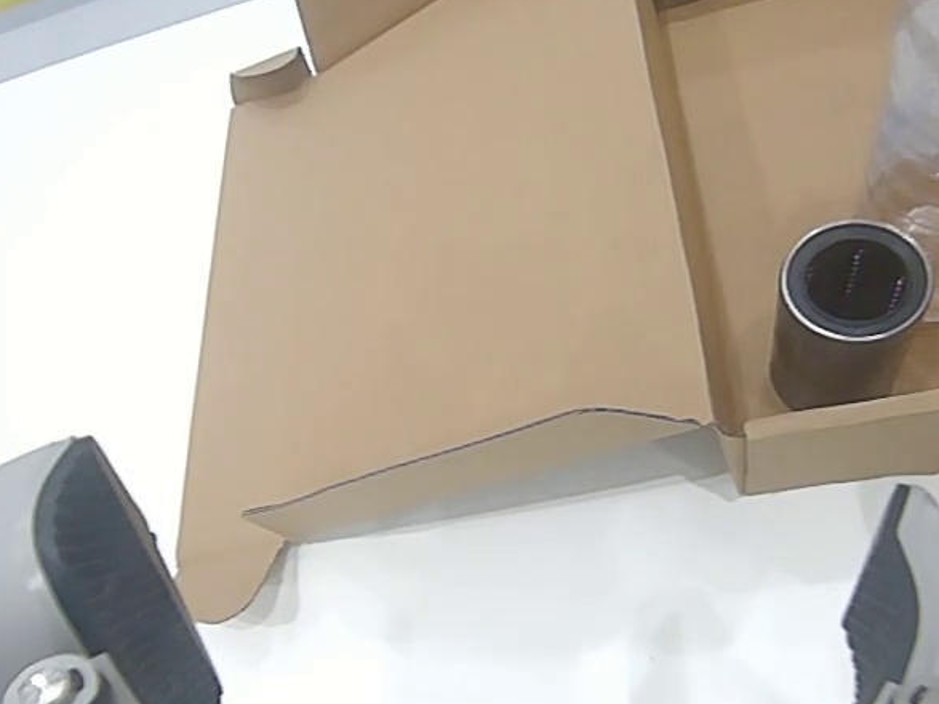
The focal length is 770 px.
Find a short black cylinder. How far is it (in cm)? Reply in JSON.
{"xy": [856, 284], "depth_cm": 28.4}
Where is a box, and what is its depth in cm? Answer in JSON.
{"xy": [536, 178], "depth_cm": 34.7}
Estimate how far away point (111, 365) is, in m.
0.448
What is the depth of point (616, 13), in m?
0.356
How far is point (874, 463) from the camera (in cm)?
29.2
